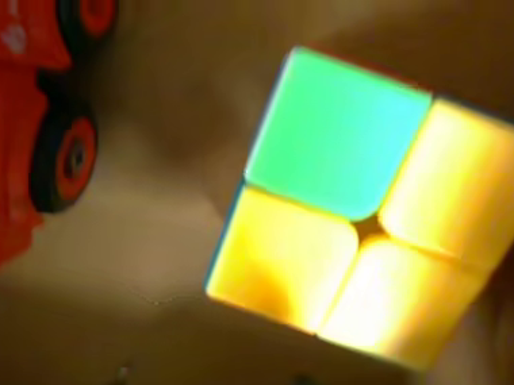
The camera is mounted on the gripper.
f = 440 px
With the wrist camera held in place, toward which side should the multicoloured cube @ x=378, y=156 be moved to centre it horizontally in the image? -> left
Can you tell me if the multicoloured cube @ x=378, y=156 is narrow enough for a gripper that opens to 8.1 cm? Return a boolean. -> true
